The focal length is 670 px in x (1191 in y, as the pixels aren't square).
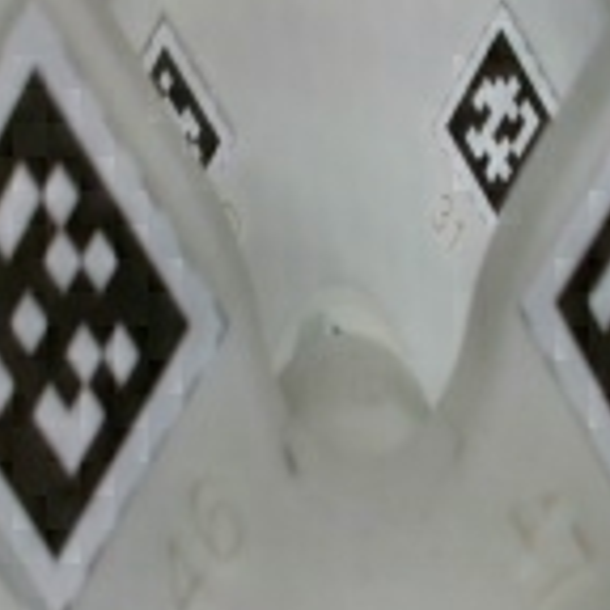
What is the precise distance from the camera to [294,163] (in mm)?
180

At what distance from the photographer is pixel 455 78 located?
0.177 metres

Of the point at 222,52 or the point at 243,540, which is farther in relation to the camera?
the point at 222,52

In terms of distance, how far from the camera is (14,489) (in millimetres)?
65

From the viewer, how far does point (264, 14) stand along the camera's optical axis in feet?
0.582

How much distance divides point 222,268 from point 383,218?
12.0 centimetres

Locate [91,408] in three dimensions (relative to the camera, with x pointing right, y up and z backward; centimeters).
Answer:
(-2.0, -0.6, -6.4)

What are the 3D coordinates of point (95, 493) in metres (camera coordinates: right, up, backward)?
(-0.020, -0.010, -0.065)

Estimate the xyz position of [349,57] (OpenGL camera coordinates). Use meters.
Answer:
(0.012, 0.037, -0.177)

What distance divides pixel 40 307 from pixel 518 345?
4.5 cm

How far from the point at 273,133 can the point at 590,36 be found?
0.084m

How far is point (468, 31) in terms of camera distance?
0.578 ft

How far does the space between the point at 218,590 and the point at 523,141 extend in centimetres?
13.5

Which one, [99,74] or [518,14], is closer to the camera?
[99,74]

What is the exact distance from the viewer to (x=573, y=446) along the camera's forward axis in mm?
64

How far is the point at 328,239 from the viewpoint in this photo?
7.13 inches

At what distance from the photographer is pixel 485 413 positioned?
0.211 ft

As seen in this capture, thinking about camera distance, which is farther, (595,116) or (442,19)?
(442,19)

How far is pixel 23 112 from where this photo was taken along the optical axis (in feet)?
0.206

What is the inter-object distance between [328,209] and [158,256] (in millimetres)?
120

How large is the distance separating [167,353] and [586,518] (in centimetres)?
4.2
